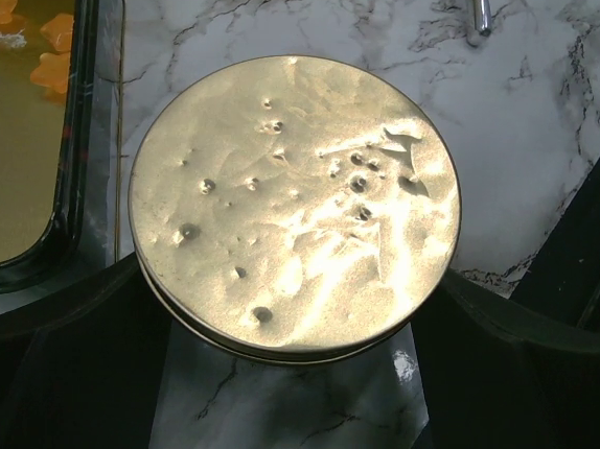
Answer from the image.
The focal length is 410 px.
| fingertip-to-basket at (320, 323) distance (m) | Not in this picture |
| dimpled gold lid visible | Yes |
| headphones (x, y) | Can't see any headphones |
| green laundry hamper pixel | Green laundry hamper not visible |
